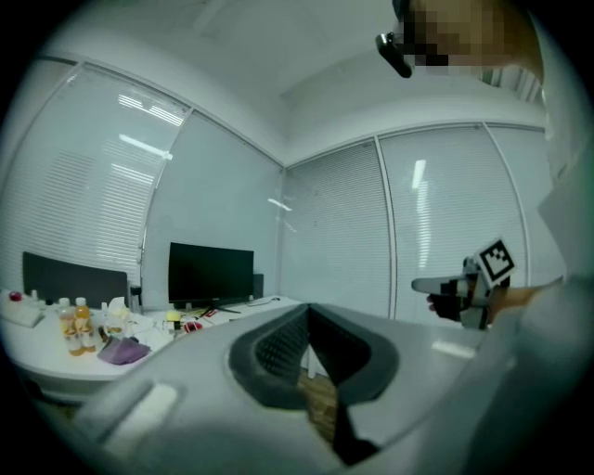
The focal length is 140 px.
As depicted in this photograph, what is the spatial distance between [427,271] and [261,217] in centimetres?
151.3

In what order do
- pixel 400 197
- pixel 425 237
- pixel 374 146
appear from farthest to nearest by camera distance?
pixel 374 146
pixel 400 197
pixel 425 237

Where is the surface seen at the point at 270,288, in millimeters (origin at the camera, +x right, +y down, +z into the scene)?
(-316, 567, 1443)

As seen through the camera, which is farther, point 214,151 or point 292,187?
point 292,187

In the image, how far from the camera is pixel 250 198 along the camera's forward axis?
1.300 m

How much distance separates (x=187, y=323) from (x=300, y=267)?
1.030m

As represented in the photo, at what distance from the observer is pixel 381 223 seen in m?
1.009

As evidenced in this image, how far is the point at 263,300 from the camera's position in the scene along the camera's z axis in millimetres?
1226

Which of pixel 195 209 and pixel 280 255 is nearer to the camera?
pixel 195 209

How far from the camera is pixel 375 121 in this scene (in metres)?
1.074

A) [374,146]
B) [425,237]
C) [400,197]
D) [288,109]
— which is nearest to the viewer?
[425,237]

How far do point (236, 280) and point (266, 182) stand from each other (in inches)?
42.29

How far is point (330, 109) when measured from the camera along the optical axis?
1.393 metres

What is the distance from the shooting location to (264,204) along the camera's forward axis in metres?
1.449

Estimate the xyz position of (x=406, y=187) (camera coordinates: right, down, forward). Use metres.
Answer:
(0.846, -0.387, 0.915)

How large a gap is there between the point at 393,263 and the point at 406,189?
0.592m

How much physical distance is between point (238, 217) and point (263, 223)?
0.284 metres

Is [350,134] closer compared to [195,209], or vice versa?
[195,209]

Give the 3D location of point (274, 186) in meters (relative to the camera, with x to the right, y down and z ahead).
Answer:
(-0.299, -0.585, 1.573)

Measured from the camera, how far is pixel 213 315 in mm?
767

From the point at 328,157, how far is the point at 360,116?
0.607m

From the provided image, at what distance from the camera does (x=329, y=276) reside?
46.78 inches

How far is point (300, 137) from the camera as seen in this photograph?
1.612m
